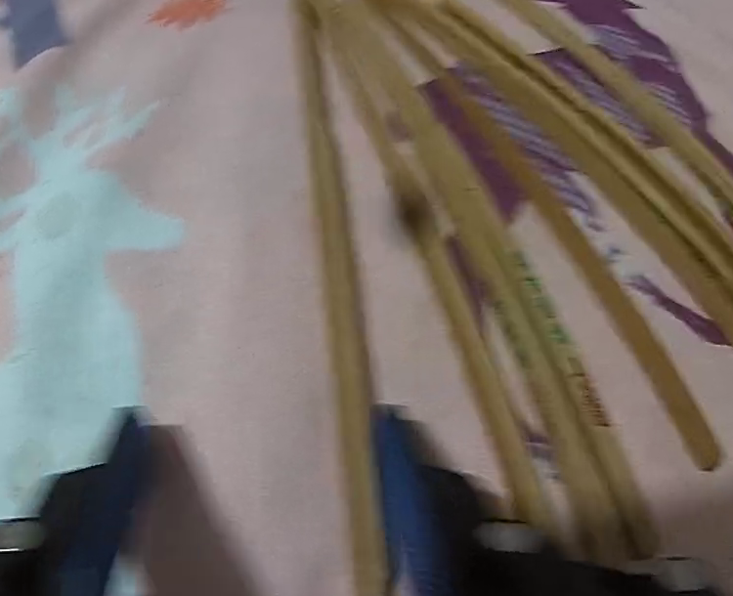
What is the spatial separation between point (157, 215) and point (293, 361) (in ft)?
0.18

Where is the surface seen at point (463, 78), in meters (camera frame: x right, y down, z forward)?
(0.035, -0.074, 0.196)

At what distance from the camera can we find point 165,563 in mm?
108

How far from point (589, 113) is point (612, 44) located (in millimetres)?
58

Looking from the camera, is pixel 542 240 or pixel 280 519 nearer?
pixel 280 519

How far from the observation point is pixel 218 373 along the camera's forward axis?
0.13m

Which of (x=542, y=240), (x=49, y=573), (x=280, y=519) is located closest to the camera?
(x=49, y=573)

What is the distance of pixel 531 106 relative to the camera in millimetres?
191

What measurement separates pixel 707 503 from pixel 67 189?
0.19 m

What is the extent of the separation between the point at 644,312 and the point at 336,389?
8.9cm

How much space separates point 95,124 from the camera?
165mm

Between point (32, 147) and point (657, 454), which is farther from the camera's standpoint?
point (32, 147)

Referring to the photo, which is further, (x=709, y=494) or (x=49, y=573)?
(x=709, y=494)

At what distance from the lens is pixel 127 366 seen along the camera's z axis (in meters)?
0.13

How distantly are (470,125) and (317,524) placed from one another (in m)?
0.13

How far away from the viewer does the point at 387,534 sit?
0.386 feet

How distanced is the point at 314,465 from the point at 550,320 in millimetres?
69

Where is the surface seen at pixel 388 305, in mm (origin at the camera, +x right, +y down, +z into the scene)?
(5, 2, 146)

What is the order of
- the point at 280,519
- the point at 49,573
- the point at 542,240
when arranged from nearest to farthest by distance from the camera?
the point at 49,573, the point at 280,519, the point at 542,240

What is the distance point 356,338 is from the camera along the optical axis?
0.460 ft

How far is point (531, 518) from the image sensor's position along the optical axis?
0.12 m

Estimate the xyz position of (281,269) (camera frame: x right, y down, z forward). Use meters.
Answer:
(-0.021, -0.007, 0.147)

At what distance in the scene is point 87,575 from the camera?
0.245 ft
